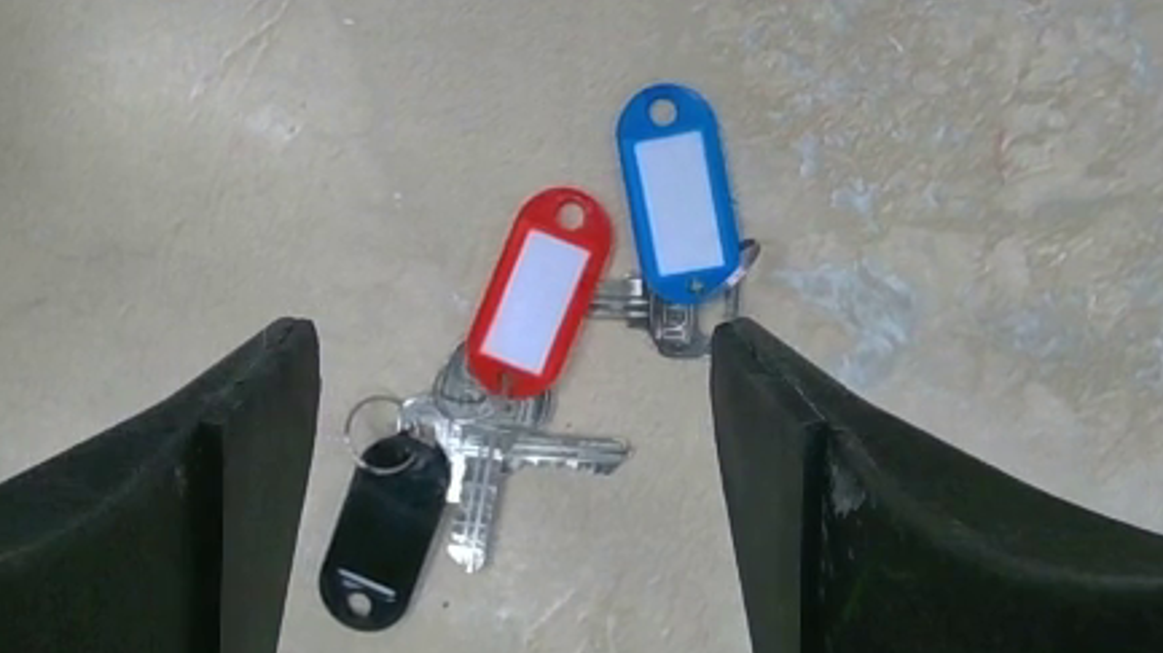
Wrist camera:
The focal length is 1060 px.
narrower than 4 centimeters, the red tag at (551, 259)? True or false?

true

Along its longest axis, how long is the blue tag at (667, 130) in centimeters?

approximately 4.8 centimeters

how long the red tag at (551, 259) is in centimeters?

approximately 4.9 centimeters

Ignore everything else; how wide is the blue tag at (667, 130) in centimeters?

approximately 2.2 centimeters

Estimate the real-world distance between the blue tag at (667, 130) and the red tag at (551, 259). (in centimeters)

approximately 3.8 centimeters

